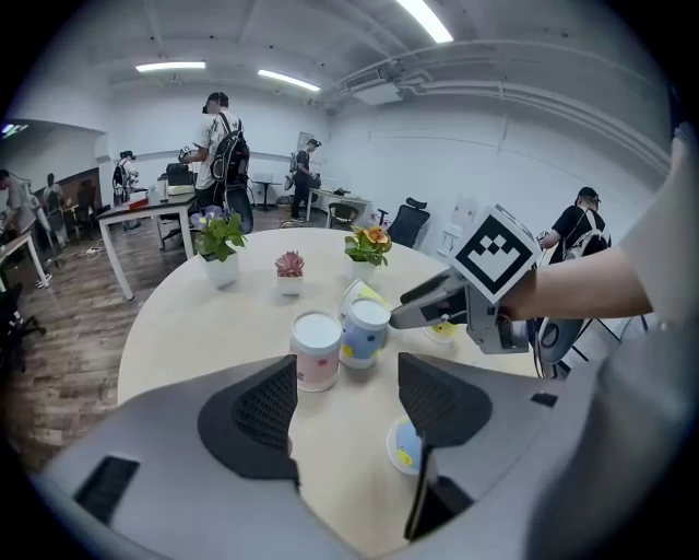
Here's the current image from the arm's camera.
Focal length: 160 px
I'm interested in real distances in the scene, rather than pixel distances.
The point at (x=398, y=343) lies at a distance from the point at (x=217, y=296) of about 14 in.
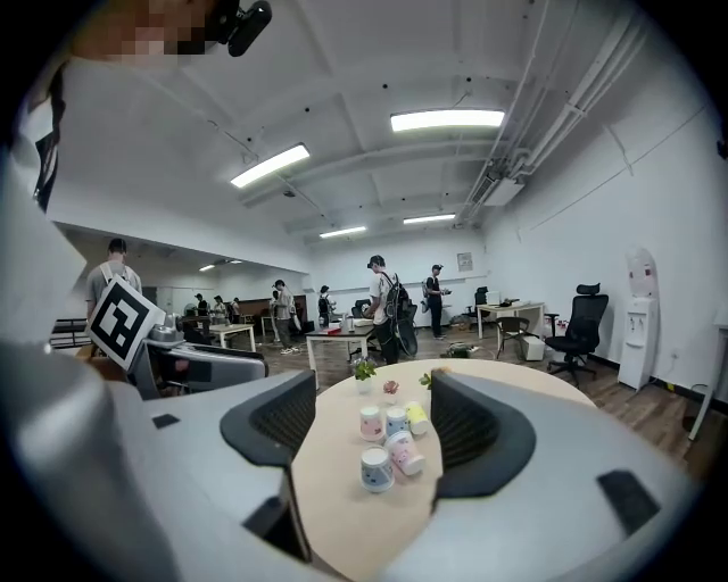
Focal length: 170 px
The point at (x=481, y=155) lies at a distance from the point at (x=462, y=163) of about 17 in.
